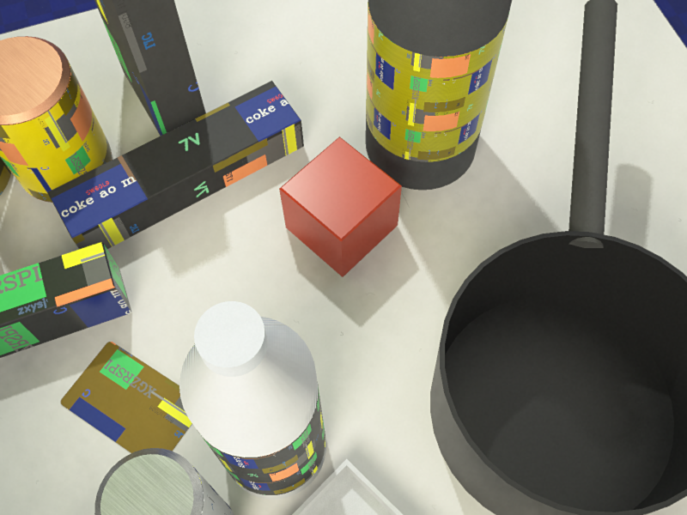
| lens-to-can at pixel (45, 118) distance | 52.8 cm. |
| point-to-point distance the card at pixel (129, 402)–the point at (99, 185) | 15.8 cm. |
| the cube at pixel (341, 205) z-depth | 54.3 cm. |
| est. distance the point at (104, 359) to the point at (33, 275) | 7.5 cm. |
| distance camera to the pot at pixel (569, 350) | 55.3 cm. |
